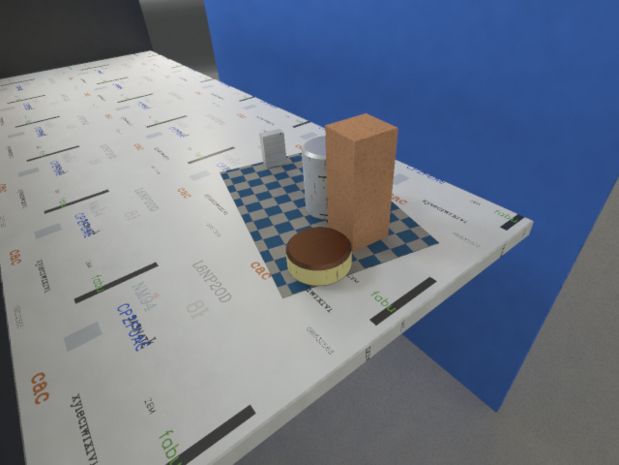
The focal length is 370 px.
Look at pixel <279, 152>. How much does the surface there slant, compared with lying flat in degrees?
90
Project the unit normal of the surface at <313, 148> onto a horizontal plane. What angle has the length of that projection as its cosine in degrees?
89
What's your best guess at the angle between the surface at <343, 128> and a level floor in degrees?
1
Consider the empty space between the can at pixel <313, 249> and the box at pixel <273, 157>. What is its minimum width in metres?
0.25
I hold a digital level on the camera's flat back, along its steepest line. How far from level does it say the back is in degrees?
52
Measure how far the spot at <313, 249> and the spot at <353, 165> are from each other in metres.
0.12
